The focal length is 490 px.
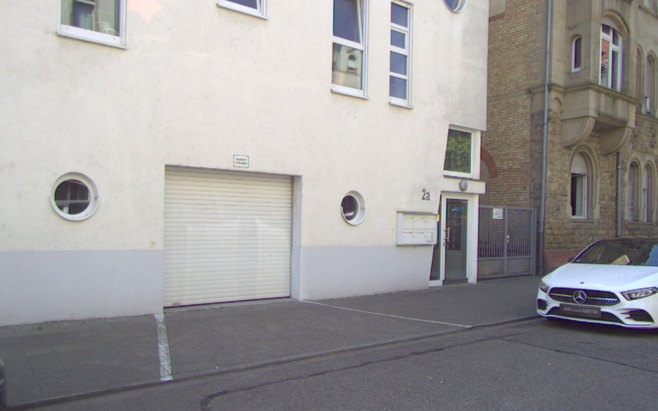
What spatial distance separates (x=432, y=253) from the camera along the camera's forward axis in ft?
44.9

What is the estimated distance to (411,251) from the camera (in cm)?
1133

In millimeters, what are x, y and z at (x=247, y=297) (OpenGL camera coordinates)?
(-1509, -1633, -8921)

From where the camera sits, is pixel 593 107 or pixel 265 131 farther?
pixel 593 107

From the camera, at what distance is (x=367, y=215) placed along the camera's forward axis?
1047 centimetres

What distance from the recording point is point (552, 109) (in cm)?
1542

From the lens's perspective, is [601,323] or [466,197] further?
[466,197]

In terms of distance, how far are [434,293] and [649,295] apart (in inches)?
148

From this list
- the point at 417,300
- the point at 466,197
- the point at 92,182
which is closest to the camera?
the point at 92,182

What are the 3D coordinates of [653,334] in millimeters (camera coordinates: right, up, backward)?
(4522, -1748, -7406)

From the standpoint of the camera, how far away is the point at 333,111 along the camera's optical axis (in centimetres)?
991

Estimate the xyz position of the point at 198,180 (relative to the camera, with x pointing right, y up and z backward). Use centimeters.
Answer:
(-227, 42, -835)

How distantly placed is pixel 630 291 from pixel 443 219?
6200 mm

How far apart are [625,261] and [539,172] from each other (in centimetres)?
696

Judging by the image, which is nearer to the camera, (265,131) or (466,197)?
(265,131)

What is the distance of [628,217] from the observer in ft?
62.2

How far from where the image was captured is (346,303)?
30.3ft

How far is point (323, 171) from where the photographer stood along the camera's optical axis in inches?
382

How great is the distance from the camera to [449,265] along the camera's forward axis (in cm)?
1328

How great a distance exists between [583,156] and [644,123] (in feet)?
15.1

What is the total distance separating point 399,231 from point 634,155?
12.7 m

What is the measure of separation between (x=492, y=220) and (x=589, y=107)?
4053mm

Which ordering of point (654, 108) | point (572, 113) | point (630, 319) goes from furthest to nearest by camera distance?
point (654, 108) → point (572, 113) → point (630, 319)
